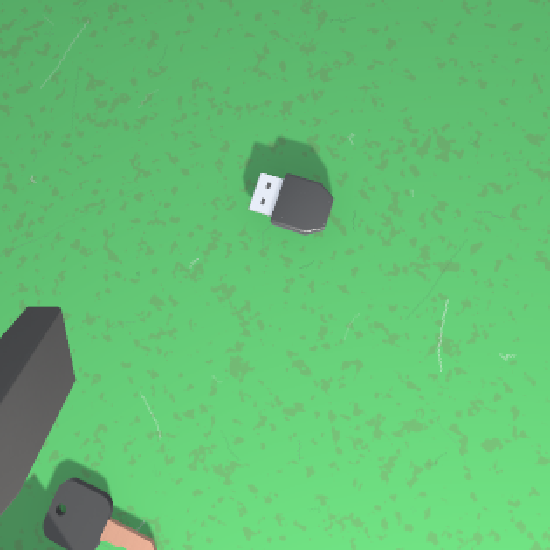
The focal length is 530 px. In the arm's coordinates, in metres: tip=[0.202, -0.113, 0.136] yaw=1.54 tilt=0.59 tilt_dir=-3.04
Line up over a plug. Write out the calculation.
Plug: pixel (292, 203)
Spot straight below the gripper: (320, 330)
Offset right in the picture ≈ -0.009 m
Offset up in the picture ≈ 0.045 m
Picture right, in the arm's axes = (cos(yaw), sin(yaw)) = (cos(1.54), sin(1.54)) = (0.031, 1.000)
Picture up, in the arm's axes = (-sin(yaw), cos(yaw)) = (-1.000, 0.031)
Move = offset right × picture right + offset up × picture up = -0.009 × (0.031, 1.000) + 0.045 × (-1.000, 0.031) = (-0.045, -0.008) m
Target = tip + move = (0.202, -0.113) + (-0.045, -0.008) = (0.157, -0.121) m
Length of the move = √((-0.045)² + (-0.008)²) = 0.046 m
Already lined up (within 0.02 m)? 0.046 ≥ 0.02, so no
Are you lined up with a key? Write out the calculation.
Key: pixel (91, 522)
Spot straight below the gripper: (320, 330)
Offset right in the picture ≈ -0.079 m
Offset up in the picture ≈ -0.065 m
Picture right, in the arm's axes = (cos(yaw), sin(yaw)) = (cos(1.54), sin(1.54)) = (0.031, 1.000)
Picture up, in the arm's axes = (-sin(yaw), cos(yaw)) = (-1.000, 0.031)
Move = offset right × picture right + offset up × picture up = -0.079 × (0.031, 1.000) + (-0.065) × (-1.000, 0.031) = (0.063, -0.081) m
Target = tip + move = (0.202, -0.113) + (0.063, -0.081) = (0.265, -0.194) m
Length of the move = √(0.063² + (-0.081)²) = 0.103 m
Lined up (within 0.02 m)? 0.103 ≥ 0.02, so no
